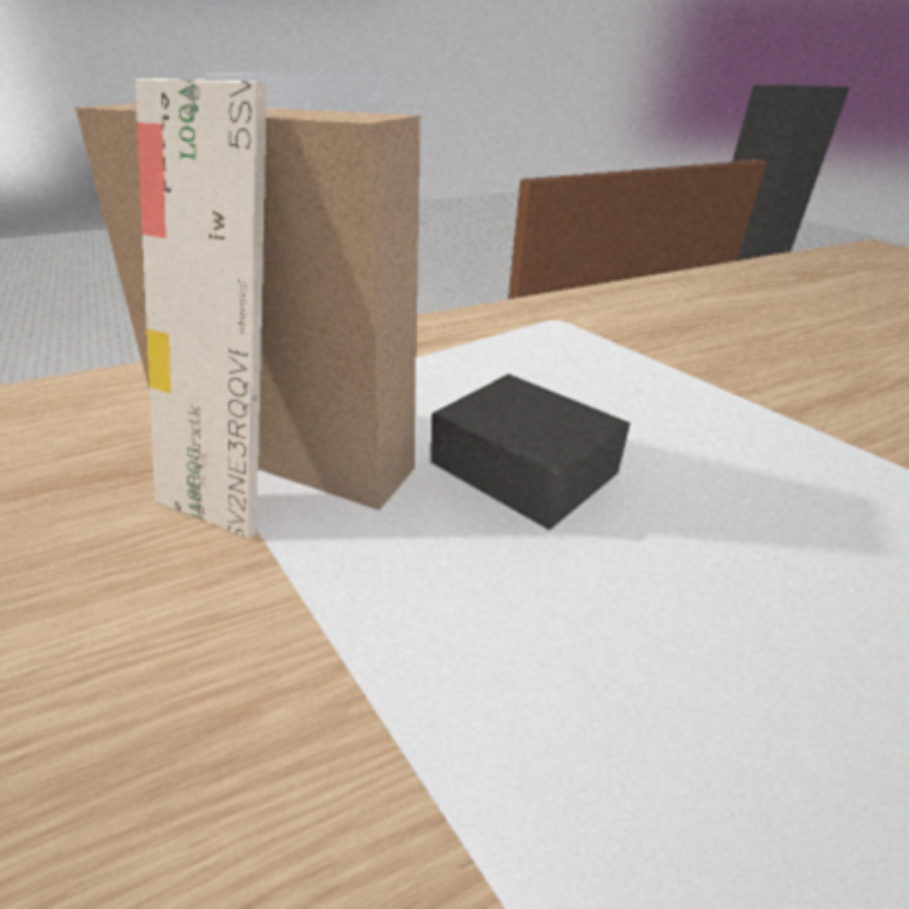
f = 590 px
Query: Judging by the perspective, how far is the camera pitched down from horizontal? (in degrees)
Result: 34
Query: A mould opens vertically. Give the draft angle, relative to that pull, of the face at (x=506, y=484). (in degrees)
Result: 0
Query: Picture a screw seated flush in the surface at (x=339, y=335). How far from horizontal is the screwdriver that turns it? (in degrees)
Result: 0
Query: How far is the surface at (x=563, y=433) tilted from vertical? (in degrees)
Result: 90
